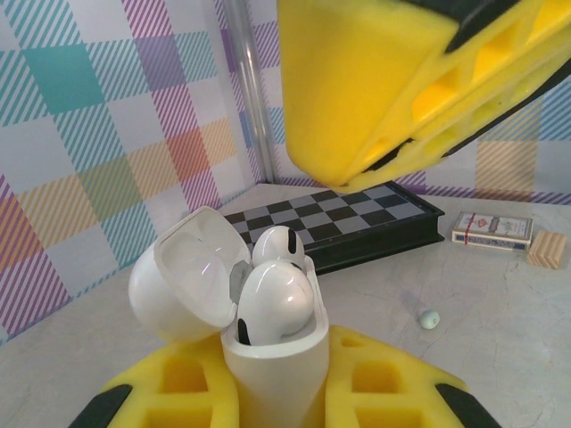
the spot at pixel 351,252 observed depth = 46.5 centimetres
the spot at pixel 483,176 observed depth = 63.0 centimetres
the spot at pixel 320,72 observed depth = 6.0 centimetres
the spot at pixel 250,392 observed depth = 6.1 centimetres
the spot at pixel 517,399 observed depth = 26.9 centimetres
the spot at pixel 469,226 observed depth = 46.9 centimetres
